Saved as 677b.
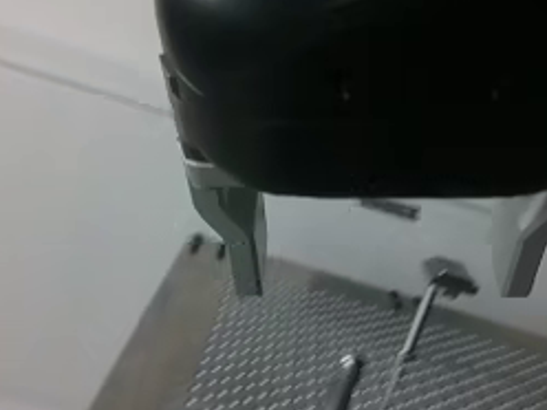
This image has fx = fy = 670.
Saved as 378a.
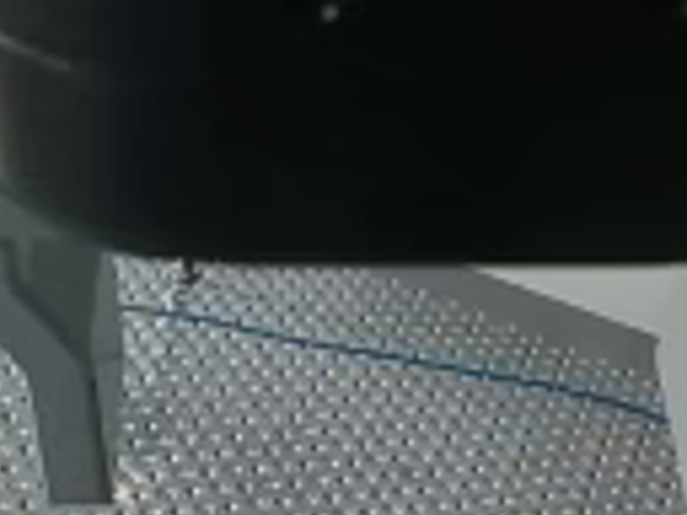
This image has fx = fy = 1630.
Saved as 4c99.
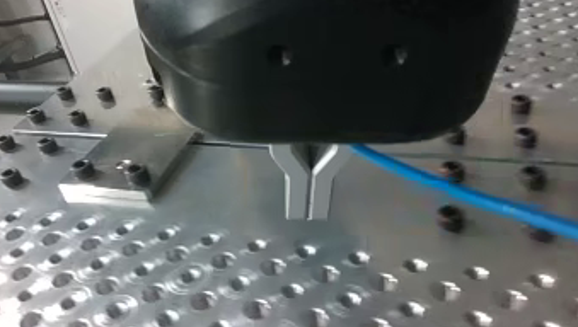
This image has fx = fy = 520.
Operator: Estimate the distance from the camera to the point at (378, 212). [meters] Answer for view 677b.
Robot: 1.24
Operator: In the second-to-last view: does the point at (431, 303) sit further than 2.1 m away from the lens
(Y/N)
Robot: N.
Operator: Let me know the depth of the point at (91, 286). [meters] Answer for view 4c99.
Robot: 0.19
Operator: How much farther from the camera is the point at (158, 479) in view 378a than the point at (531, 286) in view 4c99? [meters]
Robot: 0.61
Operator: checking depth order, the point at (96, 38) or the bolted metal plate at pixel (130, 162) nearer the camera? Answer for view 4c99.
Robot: bolted metal plate at pixel (130, 162)
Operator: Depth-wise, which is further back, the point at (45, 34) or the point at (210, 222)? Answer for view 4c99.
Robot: point at (45, 34)
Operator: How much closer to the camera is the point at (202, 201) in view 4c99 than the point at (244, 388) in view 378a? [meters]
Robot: 0.65
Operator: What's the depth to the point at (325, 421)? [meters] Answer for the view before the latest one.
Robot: 0.87
